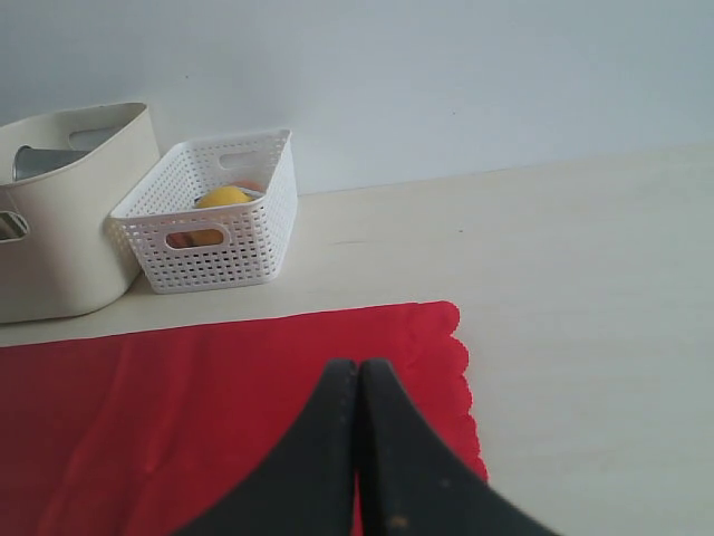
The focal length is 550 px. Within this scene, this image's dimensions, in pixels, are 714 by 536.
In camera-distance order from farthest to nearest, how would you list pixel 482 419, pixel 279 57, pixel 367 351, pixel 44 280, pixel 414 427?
pixel 279 57 > pixel 44 280 > pixel 367 351 > pixel 482 419 > pixel 414 427

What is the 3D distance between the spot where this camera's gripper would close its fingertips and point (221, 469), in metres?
0.258

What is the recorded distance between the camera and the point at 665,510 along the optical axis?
288 millimetres

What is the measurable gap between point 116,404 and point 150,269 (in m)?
0.159

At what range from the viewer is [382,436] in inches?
3.34

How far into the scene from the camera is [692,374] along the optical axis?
366 mm

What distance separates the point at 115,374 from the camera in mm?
432

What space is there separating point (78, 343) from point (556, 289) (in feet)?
1.337

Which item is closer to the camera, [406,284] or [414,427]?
[414,427]

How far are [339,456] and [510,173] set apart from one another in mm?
652

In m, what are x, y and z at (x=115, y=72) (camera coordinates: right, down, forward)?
(-0.278, -0.203, 0.643)

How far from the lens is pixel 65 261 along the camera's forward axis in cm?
48.8

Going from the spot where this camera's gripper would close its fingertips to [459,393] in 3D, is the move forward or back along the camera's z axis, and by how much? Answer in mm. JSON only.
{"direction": "forward", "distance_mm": 243}

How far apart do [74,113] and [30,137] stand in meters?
0.057

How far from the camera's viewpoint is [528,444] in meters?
0.335

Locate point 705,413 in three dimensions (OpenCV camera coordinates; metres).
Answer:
(0.213, 0.101, 0.338)

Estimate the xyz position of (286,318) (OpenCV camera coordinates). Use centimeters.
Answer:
(-5.8, 6.0, 46.1)

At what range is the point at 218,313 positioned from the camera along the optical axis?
0.502 m

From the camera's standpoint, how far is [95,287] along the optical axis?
51.6 cm

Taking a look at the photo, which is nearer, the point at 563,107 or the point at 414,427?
the point at 414,427

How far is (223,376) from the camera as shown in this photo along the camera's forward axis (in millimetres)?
414

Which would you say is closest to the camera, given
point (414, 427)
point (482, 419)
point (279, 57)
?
point (414, 427)

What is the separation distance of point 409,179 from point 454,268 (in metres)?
0.226

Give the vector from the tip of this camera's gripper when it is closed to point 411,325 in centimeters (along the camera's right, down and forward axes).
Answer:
(4.2, 2.8, 31.1)

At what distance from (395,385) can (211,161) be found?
63.3 cm

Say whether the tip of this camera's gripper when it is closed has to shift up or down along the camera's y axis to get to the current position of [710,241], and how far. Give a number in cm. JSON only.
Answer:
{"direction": "up", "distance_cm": 3.9}

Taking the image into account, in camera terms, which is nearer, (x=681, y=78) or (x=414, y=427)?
(x=414, y=427)
